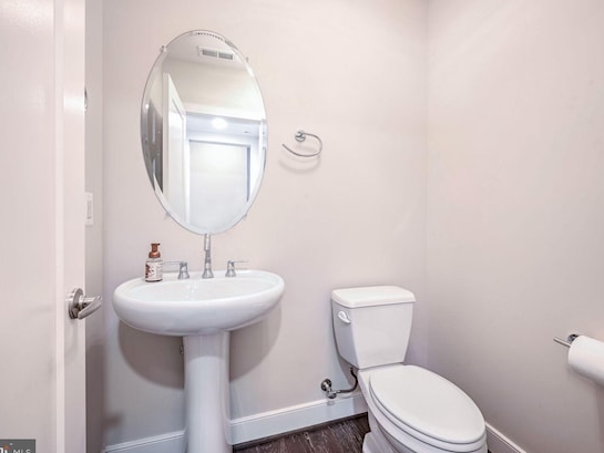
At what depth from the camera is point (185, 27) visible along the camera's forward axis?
50.8 inches

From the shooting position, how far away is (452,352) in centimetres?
149

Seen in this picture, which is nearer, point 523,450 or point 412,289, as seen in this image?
point 523,450

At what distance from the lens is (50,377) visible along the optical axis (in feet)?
1.71

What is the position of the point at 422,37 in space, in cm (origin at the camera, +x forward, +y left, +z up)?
(166, -73, 113)

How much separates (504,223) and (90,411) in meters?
1.84

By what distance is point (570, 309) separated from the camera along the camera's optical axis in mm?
982

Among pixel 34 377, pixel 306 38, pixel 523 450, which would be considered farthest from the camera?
pixel 306 38

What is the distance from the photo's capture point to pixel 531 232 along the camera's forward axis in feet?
3.63

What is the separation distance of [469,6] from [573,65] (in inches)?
27.2

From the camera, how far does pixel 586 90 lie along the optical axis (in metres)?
0.94

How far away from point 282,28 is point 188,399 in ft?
5.59

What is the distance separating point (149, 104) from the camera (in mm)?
1259

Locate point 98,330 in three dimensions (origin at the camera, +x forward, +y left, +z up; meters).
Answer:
(1.17, 0.82, -0.42)

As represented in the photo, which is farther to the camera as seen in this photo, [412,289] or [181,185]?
[412,289]

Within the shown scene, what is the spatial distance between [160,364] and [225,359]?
0.37 metres

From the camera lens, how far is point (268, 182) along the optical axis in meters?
1.40

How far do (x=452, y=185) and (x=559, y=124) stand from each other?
52 cm

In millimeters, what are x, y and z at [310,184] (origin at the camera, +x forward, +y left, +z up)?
(1465, -50, 219)

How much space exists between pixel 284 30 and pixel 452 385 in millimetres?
1791

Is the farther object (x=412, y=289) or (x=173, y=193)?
(x=412, y=289)

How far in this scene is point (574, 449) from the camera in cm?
96

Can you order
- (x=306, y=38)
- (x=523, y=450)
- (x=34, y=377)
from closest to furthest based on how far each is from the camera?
(x=34, y=377), (x=523, y=450), (x=306, y=38)
